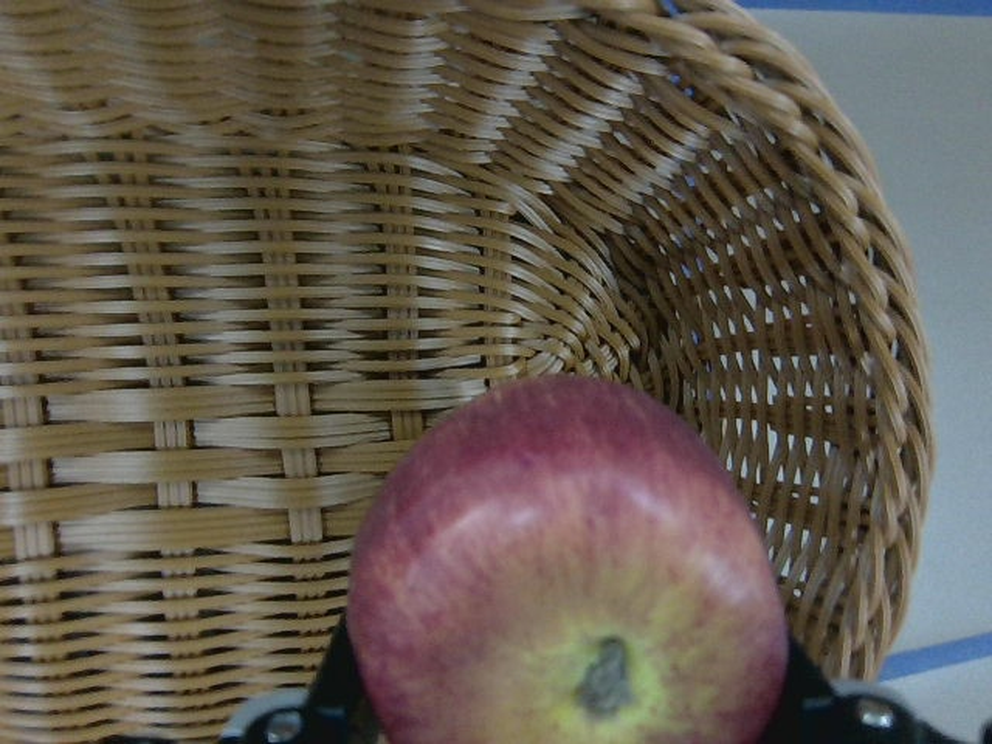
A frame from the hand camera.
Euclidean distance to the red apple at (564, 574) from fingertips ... 6.4 cm
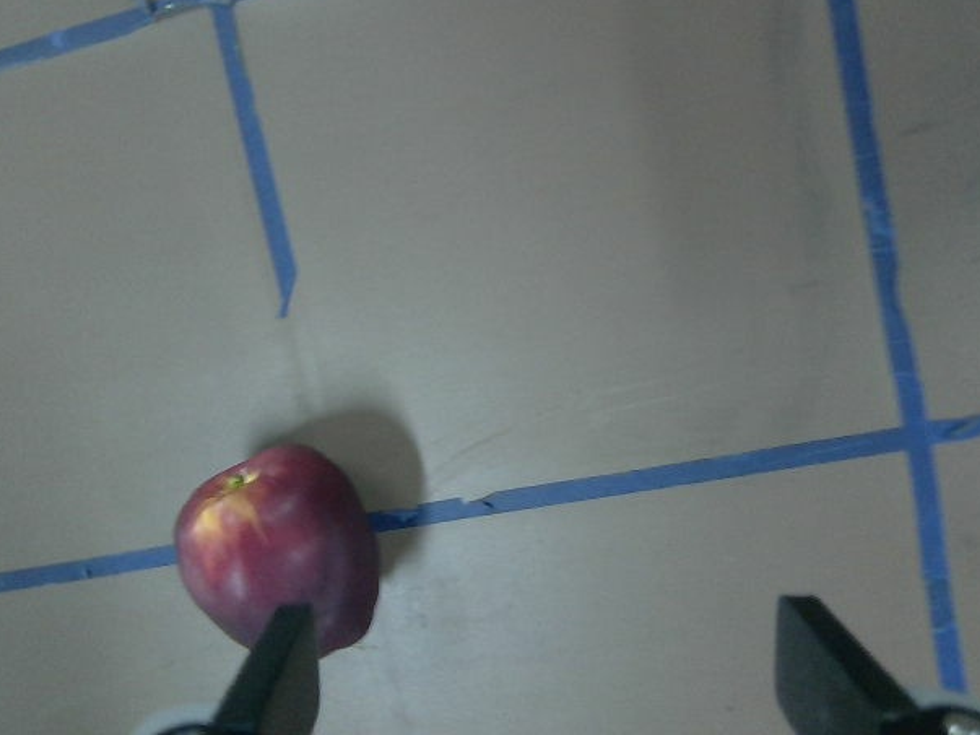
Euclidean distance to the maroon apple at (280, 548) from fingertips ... 15.7 cm
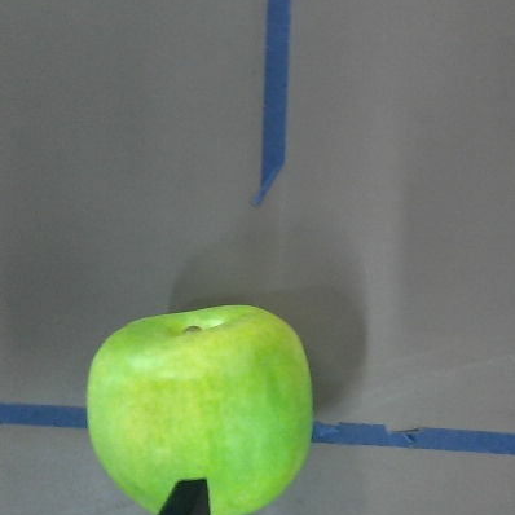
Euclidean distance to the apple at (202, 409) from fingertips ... 7.2 cm
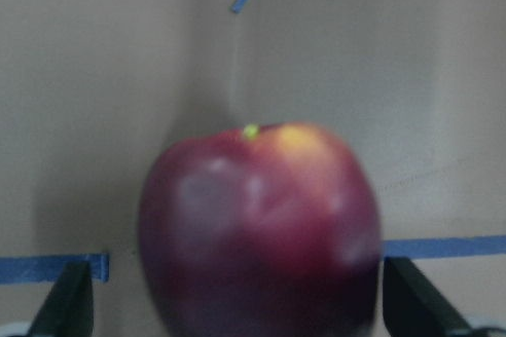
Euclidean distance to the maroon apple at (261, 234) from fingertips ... 1.7 cm
